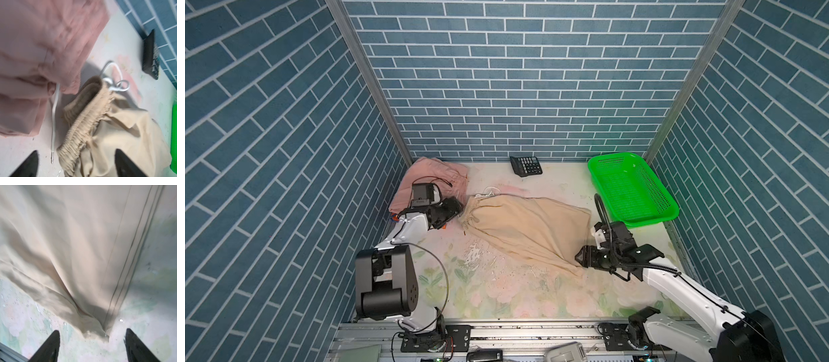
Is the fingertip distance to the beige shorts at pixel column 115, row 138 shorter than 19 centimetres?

yes

